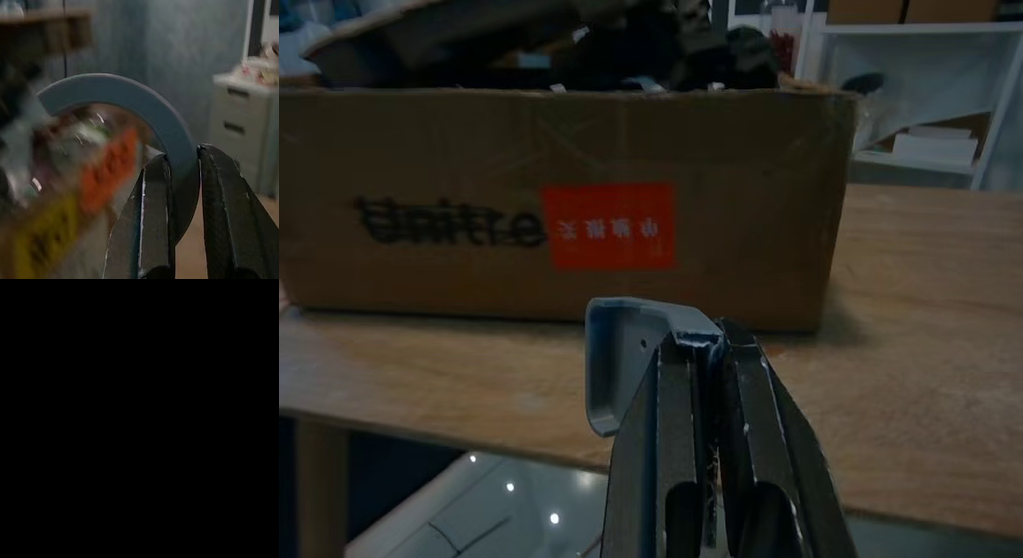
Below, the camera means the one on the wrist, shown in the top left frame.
Does the camera see point (x=65, y=232) at a greater distance than point (x=188, y=172)? True or false?

True

What's the distance to point (x=162, y=204) from the camera position? Measure in inches.

3.2 in

depth from camera for point (x=175, y=119)
Measure in inches.

4.1 in

Estimate the camera's range to point (x=220, y=217). Measure in inches.

3.0 in

What is the distance between the camera and point (x=188, y=171)? Measure in inches.

4.0 in

How far is it from point (x=188, y=171) over to point (x=175, y=119)? Measure in inches.

0.6 in

What's the depth to point (x=235, y=254)? Measure in inches.

2.7 in

